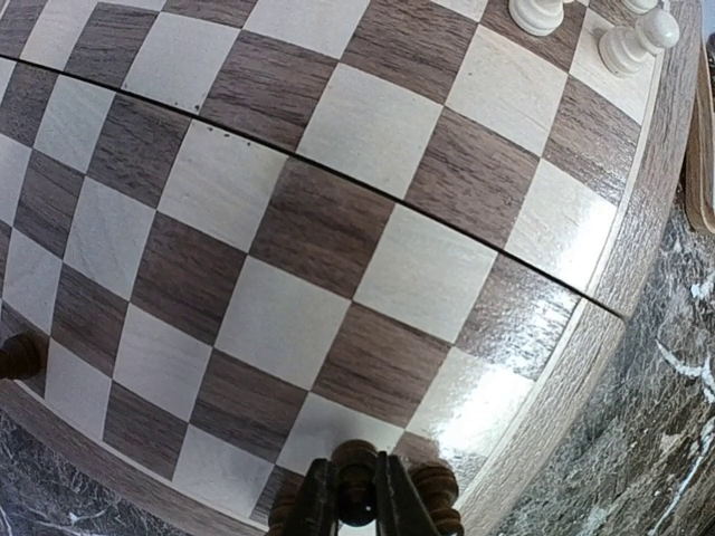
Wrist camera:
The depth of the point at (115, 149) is 10 cm.
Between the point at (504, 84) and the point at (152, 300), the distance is 12 cm.
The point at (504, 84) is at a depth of 9 cm.
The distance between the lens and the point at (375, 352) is 10 cm.
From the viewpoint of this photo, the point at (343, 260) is 10 cm away.
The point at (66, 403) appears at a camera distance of 11 cm.
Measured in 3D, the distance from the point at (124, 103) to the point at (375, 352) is 11 cm.
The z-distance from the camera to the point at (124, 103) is 10 cm.
